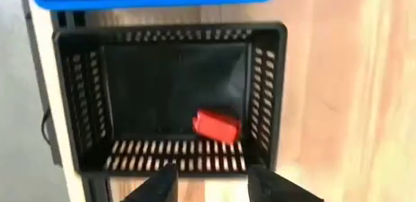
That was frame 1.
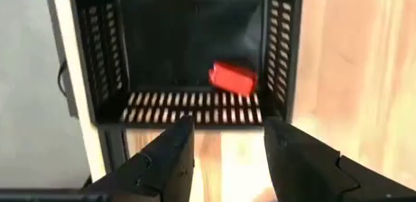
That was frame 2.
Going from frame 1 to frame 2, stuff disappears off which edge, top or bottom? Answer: top
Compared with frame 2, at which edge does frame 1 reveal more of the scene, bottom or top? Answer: top
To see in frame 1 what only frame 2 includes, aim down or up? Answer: down
